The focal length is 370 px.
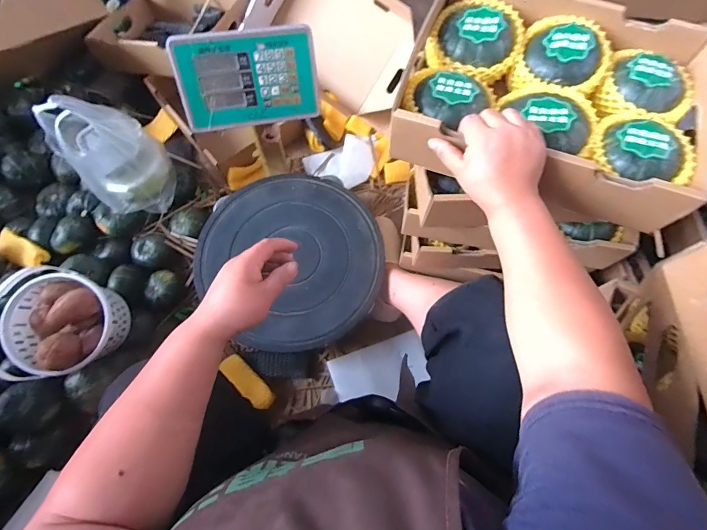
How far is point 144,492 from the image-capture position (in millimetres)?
318

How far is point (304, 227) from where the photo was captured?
31.86 inches

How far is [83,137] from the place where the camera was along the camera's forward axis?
2.628ft

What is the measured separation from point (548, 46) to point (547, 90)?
56mm

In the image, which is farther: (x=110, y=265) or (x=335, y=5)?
(x=335, y=5)

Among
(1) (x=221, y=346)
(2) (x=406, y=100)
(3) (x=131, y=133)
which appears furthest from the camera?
(3) (x=131, y=133)

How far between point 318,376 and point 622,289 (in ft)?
1.898

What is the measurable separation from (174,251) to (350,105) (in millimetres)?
610

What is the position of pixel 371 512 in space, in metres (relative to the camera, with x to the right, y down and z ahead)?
(0.011, 0.153, 0.231)

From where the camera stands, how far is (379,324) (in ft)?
2.757

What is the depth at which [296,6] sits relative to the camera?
98.9 centimetres

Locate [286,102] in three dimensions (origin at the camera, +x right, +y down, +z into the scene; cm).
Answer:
(-12.6, -30.6, 70.4)

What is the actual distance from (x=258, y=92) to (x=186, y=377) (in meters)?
0.534

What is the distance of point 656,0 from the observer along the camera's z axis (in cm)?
58.4

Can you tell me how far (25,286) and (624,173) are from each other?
94.6 centimetres

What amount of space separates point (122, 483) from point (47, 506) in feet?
0.193

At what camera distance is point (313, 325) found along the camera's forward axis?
73.8 centimetres

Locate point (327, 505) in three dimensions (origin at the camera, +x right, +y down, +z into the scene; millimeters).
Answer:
(-17, 153, 238)

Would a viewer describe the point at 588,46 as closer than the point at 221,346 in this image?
No

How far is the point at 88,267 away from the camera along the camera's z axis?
799 mm

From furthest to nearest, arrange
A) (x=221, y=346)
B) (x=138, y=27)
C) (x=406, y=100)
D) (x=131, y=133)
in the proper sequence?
(x=138, y=27)
(x=131, y=133)
(x=406, y=100)
(x=221, y=346)

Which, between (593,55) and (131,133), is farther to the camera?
(131,133)

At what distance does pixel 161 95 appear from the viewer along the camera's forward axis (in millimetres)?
961
